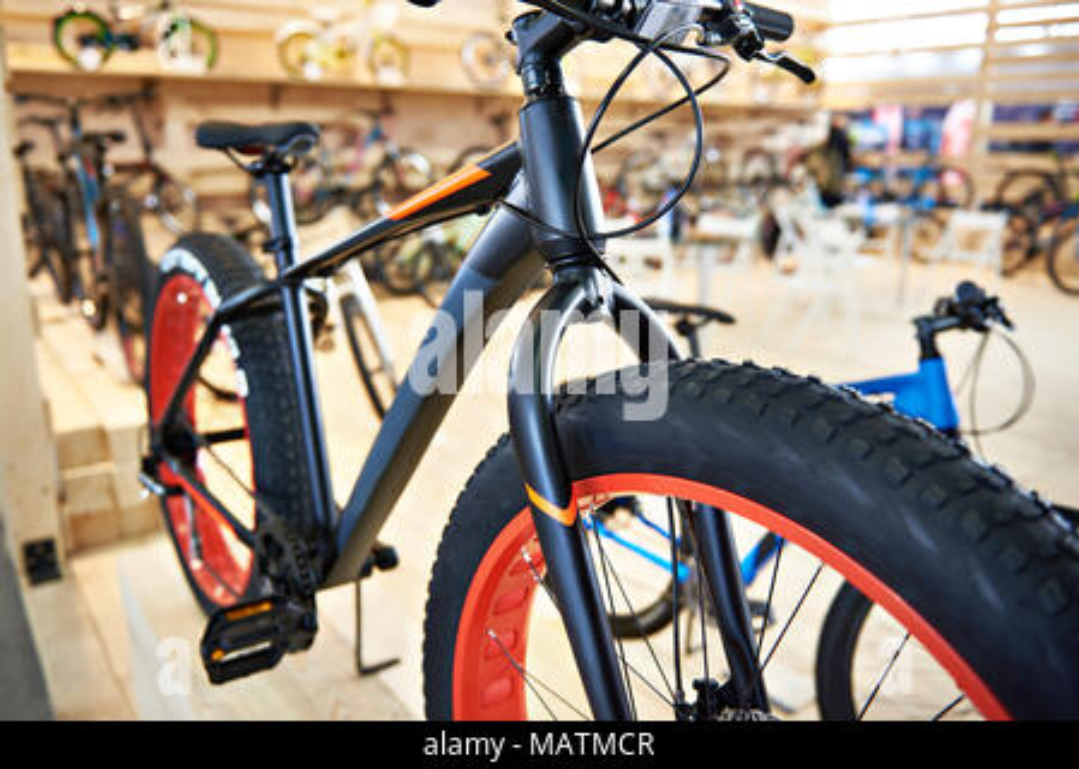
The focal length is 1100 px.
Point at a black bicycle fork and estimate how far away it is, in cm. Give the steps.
Pixel: (534, 395)
Edges: (520, 25), (630, 717)
Apparent size = √((630 - 520)² + (717 - 25)²) = 701 px
Physical size ≈ 62.7 cm
Distance = focal length × physical size / apparent size = 1100 × 62.7 / 701 = 98.4 cm
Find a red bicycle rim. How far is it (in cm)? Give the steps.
Pixel: (520, 585)
Edges: (462, 613), (928, 623)
Apparent size = √((928 - 462)² + (623 - 613)²) = 466 px
Physical size ≈ 47.5 cm
Distance = focal length × physical size / apparent size = 1100 × 47.5 / 466 = 112.1 cm
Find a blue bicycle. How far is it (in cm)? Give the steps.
Pixel: (765, 551)
Edges: (640, 638), (1000, 306)
Apparent size = √((1000 - 640)² + (638 - 306)²) = 490 px
Physical size ≈ 72.4 cm
Distance = focal length × physical size / apparent size = 1100 × 72.4 / 490 = 162.5 cm
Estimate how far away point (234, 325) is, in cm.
154.4
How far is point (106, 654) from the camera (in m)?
2.013
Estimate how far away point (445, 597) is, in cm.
112.7
